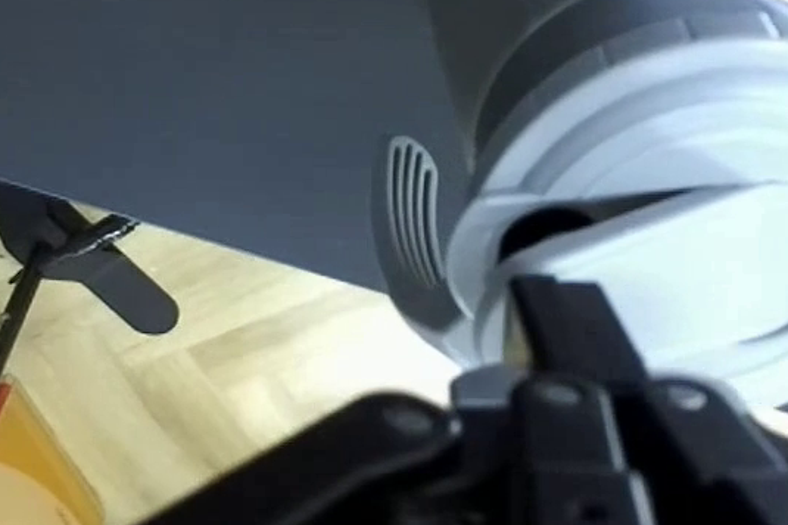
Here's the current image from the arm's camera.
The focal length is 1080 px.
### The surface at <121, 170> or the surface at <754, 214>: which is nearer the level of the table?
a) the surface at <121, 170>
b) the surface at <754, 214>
a

